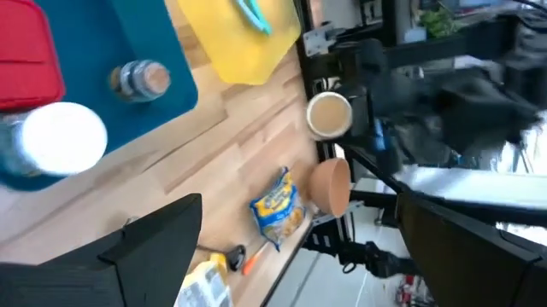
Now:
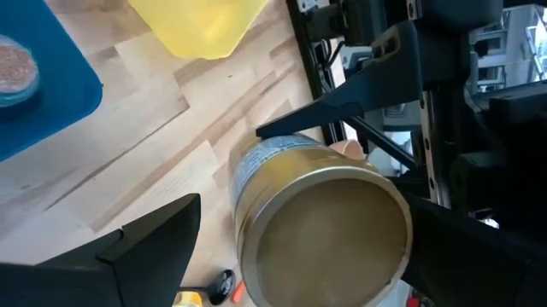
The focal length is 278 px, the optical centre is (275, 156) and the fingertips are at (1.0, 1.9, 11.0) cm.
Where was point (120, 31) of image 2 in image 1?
[194, 62]
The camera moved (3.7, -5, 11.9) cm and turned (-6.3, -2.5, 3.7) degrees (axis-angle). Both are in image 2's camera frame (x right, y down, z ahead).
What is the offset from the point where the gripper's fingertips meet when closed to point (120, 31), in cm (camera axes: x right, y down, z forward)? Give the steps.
Same point in image 1: (194, 62)
Lens distortion: small
With the camera's turn undone = (194, 62) rotated by (6.3, 2.5, -3.7) degrees = (197, 33)
Parallax in x = 197 - 120 = 77 px
Pixels from centre = 197 - 275 = -78 px
Depth = (focal length * move right - pixels from centre * move ahead) / parallax = (278 * 3.7 - (-78) * 11.9) / 77 = (1028.6 - (-928.2)) / 77 = 1956.8 / 77 = 25.4 cm
Right of the camera: about -14.3 cm
Down from the camera: about -11.7 cm
From the fingertips = (right, down, depth) - fingertips = (-14.3, -11.7, 25.4) - (1.0, 1.9, 11.0) = (-15.3, -13.6, 14.4) cm
Would the fingertips close on that exact spot? no
